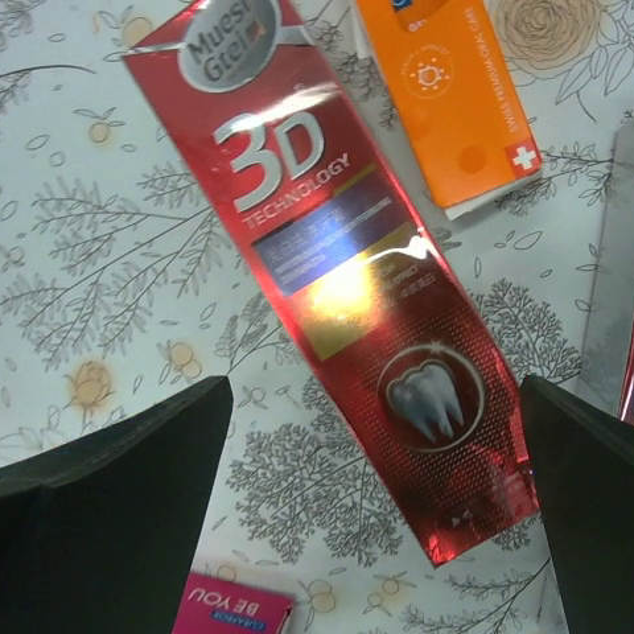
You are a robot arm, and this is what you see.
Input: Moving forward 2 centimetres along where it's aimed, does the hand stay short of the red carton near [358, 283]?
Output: yes
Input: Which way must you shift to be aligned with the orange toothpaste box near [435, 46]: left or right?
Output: right
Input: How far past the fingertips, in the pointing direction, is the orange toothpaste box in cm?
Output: 8.8 centimetres
